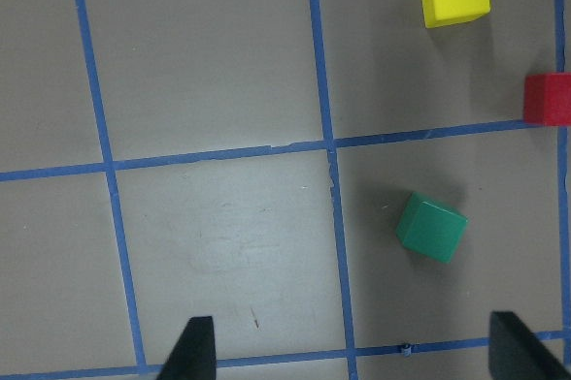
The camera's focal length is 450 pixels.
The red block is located thirty-five centimetres from the end effector's fingertips.
